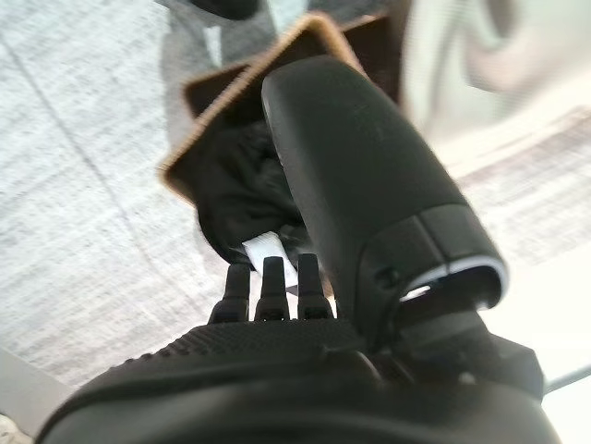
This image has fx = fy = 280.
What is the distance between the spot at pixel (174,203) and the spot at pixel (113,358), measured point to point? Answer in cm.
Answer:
66.7
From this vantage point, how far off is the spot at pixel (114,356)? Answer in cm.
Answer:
98.2
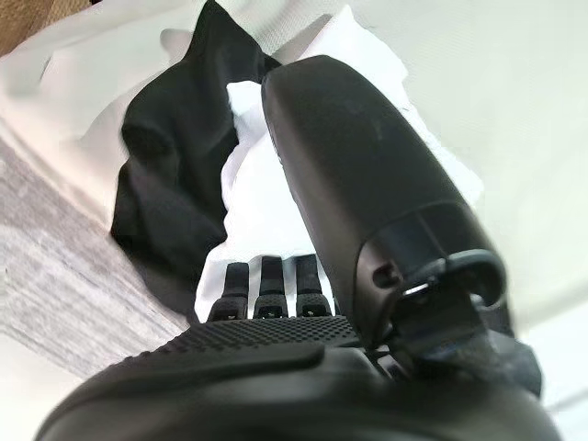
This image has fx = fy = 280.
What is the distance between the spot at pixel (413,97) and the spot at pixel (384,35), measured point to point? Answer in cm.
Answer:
5.0
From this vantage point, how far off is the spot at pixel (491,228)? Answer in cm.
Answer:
28.4
